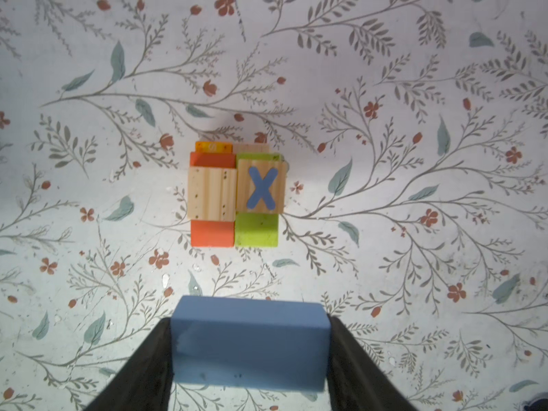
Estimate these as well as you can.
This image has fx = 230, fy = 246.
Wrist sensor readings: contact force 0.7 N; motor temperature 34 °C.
Compared to the spot at pixel column 279, row 255, how much farther from the lens is the spot at pixel column 464, row 276? Report lengths in cm.
Answer: approx. 3.1 centimetres
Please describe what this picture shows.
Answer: A gripper holds a blue block above a floral-patterned surface on which a cluster of orange, green and wooden blocks stands.
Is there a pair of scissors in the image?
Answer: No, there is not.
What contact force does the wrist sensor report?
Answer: The reported contact force is 0.7 N.
Need to know if the spot at pixel column 353, row 172 is further from the camera than the spot at pixel column 254, row 210. Reply YES or NO.
Answer: YES
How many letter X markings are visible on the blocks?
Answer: There is one letter X marking visible.
Measure the spot at pixel column 279, row 255 to the multicoloured block tower at pixel column 235, row 192, straight line. Report lengths in cm.
Answer: approx. 9.2 centimetres
Nearer to camera: the multicoloured block tower at pixel column 235, row 192, or the spot at pixel column 488, row 381?
Answer: the multicoloured block tower at pixel column 235, row 192
